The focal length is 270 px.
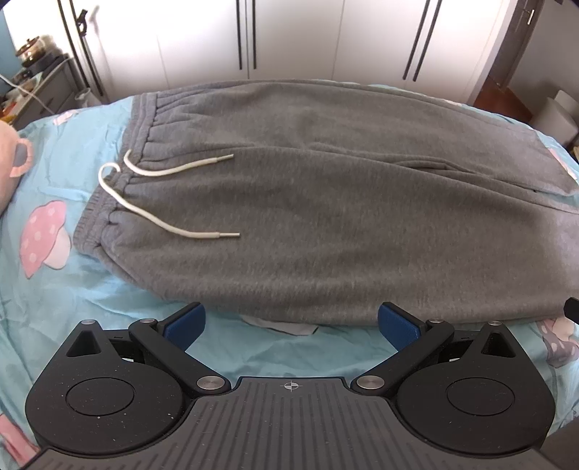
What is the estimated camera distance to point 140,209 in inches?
11.44

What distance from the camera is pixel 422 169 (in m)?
0.337

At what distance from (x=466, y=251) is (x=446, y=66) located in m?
1.283

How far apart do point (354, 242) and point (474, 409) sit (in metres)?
0.254

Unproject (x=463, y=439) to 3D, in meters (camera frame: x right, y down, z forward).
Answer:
(0.036, 0.041, 0.036)

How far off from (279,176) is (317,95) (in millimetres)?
234

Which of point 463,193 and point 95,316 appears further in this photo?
point 463,193

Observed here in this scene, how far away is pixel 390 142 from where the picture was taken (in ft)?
1.252

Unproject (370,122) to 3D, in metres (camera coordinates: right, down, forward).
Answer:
(0.135, -0.203, 0.414)

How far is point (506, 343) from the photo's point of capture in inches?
2.78

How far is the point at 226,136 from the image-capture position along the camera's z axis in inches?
13.83

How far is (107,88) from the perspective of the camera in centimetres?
89.1

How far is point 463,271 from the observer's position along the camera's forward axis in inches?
11.21

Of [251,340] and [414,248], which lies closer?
[251,340]

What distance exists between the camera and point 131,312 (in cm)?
26.1

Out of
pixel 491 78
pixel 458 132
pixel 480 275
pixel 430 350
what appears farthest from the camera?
pixel 491 78

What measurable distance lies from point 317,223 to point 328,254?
0.124ft

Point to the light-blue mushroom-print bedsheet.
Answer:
[54, 282]
